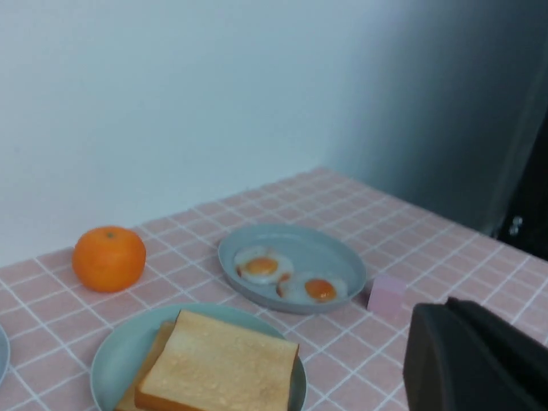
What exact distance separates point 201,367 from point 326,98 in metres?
0.605

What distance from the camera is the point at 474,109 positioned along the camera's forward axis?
1456mm

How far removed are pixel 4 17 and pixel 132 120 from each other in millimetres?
187

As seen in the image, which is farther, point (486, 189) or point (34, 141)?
point (486, 189)

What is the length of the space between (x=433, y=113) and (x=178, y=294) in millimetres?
893

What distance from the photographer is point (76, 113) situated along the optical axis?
1.855 feet

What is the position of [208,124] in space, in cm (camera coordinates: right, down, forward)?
(-9.3, -11.5, 72.7)

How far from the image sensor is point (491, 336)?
101mm

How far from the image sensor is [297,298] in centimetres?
60.4

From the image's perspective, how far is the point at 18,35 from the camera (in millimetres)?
484

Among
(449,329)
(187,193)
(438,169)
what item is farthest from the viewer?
(438,169)

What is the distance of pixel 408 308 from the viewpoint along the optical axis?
0.637 meters

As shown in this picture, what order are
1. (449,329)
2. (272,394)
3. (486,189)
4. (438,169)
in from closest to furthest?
(449,329) → (272,394) → (438,169) → (486,189)

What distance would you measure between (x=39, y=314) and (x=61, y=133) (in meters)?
0.197

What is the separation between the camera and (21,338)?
48.1 centimetres

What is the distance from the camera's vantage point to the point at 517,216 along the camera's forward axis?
94.2 cm

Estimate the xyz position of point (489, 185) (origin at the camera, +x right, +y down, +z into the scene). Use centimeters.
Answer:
(70.4, -6.4, 174.1)

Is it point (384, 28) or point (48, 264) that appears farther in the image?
point (384, 28)

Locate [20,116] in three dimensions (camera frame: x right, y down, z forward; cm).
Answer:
(-26.0, -9.1, 51.9)

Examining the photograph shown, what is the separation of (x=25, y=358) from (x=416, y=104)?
976mm

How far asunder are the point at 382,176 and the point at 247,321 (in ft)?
2.477

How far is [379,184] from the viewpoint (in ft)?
3.996

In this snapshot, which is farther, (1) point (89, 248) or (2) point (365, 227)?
(2) point (365, 227)
